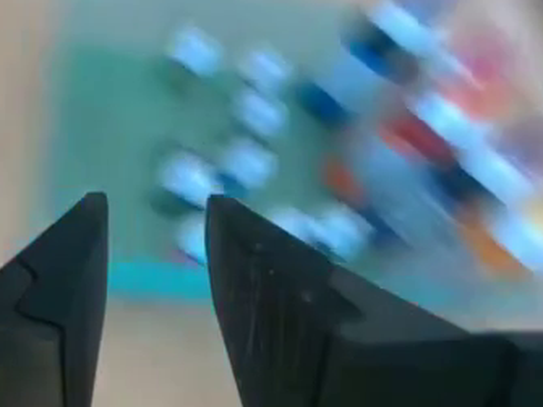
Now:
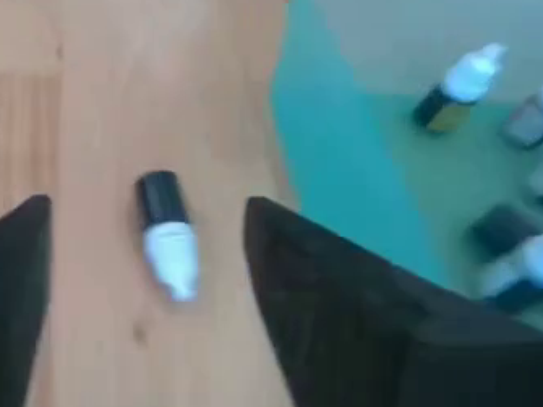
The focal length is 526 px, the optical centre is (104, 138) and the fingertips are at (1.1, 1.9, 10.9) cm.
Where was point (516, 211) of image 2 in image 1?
[182, 143]
